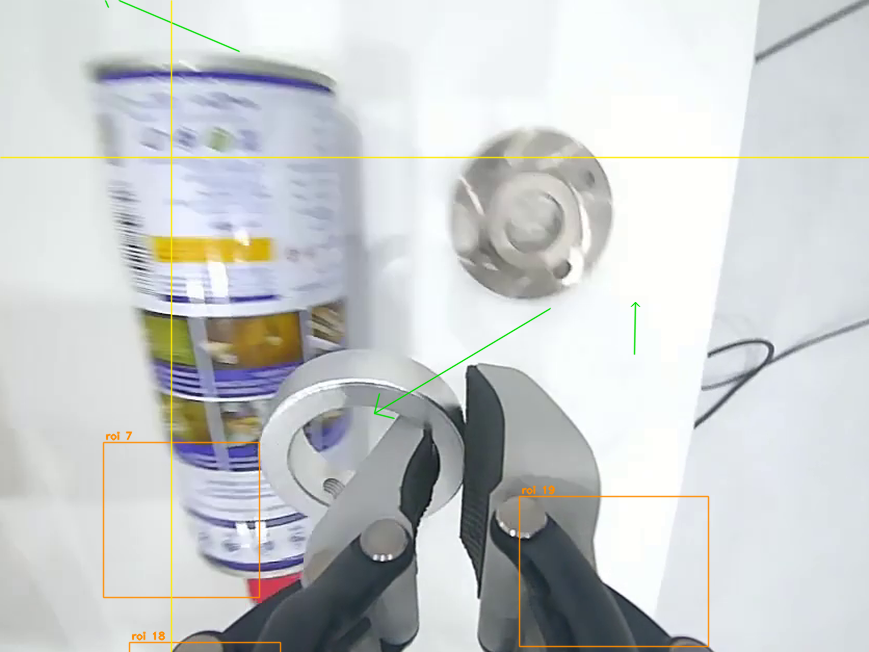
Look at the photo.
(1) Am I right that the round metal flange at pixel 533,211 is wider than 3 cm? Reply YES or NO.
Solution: YES
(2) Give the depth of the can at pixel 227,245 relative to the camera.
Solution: roughly 13.0 cm
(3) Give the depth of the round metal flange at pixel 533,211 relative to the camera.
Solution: roughly 16.8 cm
